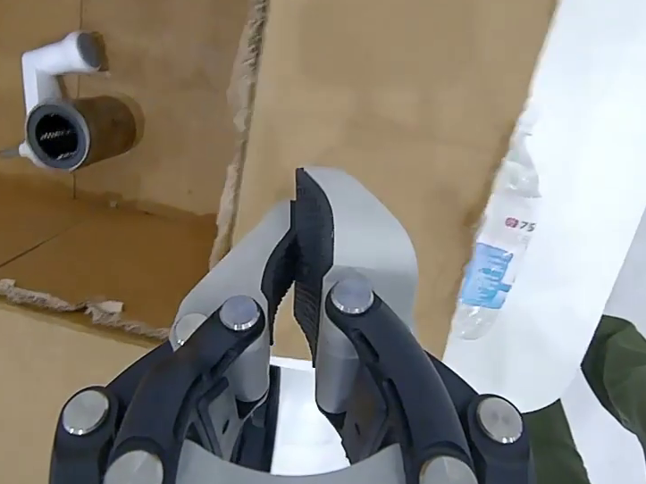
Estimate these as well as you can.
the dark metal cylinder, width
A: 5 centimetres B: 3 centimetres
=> A
